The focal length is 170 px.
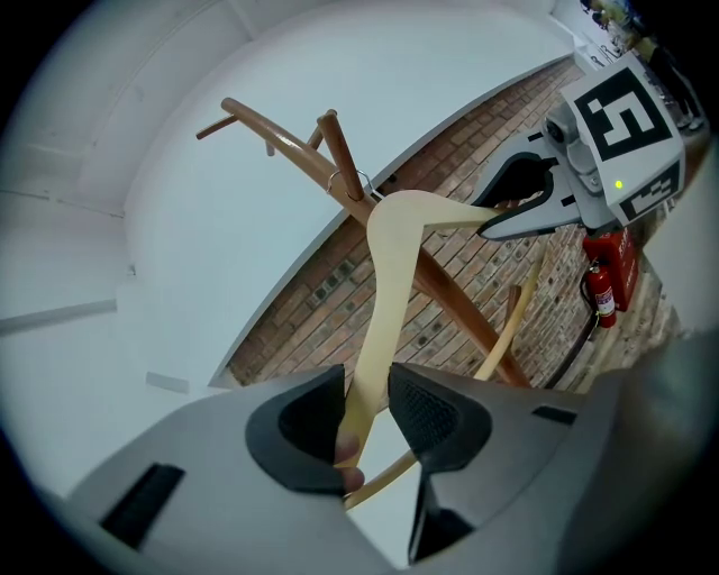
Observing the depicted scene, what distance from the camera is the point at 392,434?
504 mm

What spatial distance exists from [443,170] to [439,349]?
28.21 inches

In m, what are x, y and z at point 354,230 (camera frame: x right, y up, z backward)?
(-0.025, 0.201, -0.613)

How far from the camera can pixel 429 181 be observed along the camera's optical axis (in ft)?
1.862

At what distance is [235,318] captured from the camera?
549 mm

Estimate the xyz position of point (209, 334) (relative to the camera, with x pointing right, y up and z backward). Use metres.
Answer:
(-0.653, -0.213, -0.572)

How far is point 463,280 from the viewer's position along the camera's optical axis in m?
0.586

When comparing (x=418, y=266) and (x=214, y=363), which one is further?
(x=214, y=363)

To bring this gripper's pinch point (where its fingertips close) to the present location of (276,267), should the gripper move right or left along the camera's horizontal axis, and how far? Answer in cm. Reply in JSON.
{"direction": "left", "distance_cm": 27.9}

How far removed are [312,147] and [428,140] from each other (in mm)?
546

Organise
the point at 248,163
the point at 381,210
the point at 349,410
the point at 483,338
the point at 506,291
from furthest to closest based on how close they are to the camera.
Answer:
the point at 506,291 → the point at 248,163 → the point at 483,338 → the point at 381,210 → the point at 349,410

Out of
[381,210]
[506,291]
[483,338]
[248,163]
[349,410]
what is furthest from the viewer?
[506,291]

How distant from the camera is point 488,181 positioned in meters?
0.134

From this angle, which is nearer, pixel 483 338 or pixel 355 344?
pixel 483 338

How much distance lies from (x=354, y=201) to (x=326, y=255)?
0.467 m

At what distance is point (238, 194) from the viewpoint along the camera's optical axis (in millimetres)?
497

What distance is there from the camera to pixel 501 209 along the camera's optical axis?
0.151 metres

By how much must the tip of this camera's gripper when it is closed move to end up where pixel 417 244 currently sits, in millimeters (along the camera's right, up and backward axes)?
(33, 83, -7)

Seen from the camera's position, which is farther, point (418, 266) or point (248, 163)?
point (248, 163)

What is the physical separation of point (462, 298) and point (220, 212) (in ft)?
2.589

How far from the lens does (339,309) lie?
0.645 meters

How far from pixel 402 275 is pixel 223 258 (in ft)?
2.270

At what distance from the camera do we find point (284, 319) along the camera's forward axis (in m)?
0.675

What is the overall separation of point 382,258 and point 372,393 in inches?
3.43

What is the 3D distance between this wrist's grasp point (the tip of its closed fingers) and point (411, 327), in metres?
0.554

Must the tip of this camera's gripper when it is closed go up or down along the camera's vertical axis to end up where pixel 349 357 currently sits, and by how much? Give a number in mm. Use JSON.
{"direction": "down", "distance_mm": 245}

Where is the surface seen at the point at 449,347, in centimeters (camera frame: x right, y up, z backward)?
(35.5, -25.2, -61.2)
